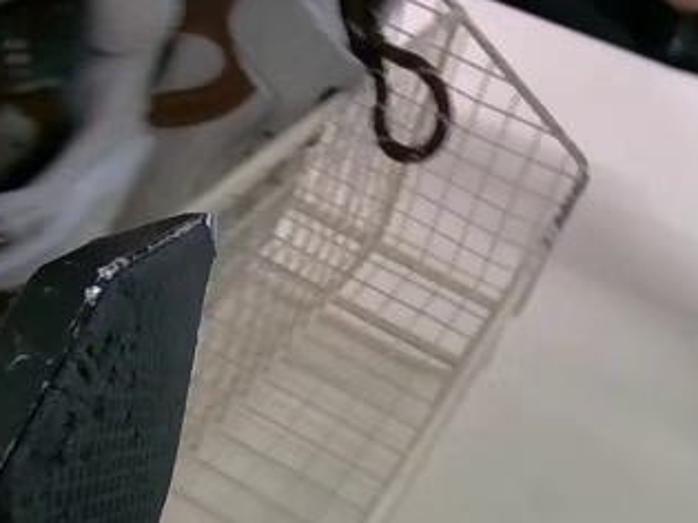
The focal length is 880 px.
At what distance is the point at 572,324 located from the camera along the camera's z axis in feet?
1.281

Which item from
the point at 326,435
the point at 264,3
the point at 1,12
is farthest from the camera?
the point at 326,435

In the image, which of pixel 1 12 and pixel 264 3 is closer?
pixel 1 12

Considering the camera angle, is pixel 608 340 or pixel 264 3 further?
pixel 608 340

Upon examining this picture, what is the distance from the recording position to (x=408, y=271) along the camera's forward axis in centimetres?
39.1

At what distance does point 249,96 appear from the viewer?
22.0cm

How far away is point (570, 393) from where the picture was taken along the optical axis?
0.360 metres

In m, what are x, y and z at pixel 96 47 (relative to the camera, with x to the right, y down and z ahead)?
(-0.038, -0.033, 0.137)

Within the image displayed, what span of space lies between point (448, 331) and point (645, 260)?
132mm

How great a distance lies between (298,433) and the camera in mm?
317

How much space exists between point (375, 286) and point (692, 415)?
14.5 centimetres

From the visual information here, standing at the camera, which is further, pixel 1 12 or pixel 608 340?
pixel 608 340

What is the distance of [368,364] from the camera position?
34.8 centimetres

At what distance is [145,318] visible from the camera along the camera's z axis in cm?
8.3

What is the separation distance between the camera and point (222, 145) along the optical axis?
0.744ft

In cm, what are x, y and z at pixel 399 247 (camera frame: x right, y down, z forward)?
(2.5, -0.7, 40.1)

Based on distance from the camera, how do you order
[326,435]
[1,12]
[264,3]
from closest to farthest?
1. [1,12]
2. [264,3]
3. [326,435]

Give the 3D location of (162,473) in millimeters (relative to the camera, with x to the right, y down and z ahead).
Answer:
(-17, 20, 88)

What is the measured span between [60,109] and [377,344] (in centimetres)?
23.2

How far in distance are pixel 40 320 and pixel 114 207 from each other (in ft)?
0.262

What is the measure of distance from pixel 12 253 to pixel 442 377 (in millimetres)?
238

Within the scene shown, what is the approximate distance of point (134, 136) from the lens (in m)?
0.146

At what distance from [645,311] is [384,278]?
0.422 feet
